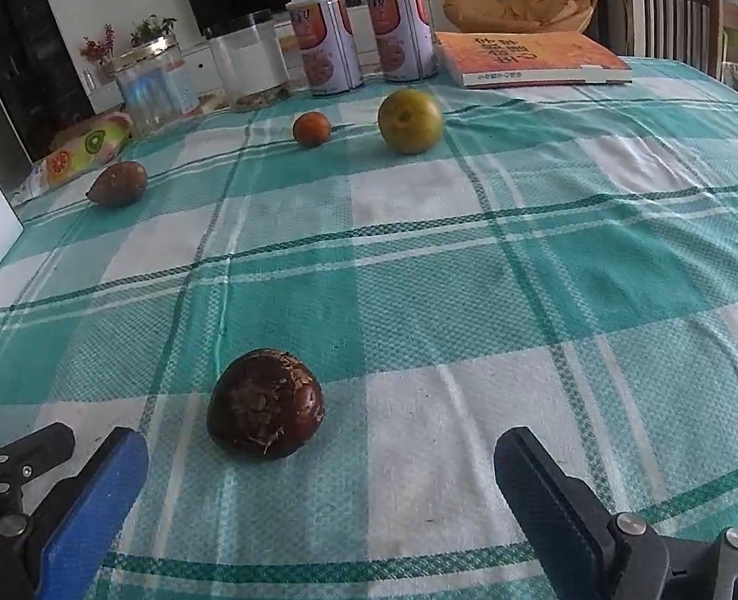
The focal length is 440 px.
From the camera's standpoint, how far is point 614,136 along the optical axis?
289 millimetres

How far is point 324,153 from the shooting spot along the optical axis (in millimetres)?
339

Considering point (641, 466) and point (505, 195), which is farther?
point (505, 195)

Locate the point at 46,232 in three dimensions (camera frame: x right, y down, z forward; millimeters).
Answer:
(-327, -72, 356)

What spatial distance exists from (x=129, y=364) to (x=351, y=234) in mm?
139

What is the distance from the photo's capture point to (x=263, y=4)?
2.241 m

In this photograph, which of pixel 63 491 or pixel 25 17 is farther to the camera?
pixel 25 17

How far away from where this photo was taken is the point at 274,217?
0.274 m

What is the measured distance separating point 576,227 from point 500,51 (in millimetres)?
311

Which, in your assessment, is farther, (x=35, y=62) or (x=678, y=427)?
(x=35, y=62)

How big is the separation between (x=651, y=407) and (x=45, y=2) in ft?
11.500

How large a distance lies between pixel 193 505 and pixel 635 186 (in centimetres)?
29.8

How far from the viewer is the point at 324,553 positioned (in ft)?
0.397

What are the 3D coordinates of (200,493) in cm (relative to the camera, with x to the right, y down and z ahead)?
(-6.0, 7.2, 14.1)

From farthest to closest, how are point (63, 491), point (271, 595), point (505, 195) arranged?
1. point (505, 195)
2. point (271, 595)
3. point (63, 491)

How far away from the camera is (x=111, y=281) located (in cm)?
25.9

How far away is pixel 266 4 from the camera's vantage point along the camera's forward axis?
7.359 feet

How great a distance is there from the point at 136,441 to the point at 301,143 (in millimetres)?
303

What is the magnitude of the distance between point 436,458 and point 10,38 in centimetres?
369.1

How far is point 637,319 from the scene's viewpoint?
0.169 metres

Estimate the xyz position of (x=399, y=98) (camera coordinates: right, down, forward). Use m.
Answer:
(0.025, -0.142, 0.288)

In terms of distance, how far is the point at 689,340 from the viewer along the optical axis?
155 mm

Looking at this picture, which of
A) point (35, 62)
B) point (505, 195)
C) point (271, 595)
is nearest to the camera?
point (271, 595)
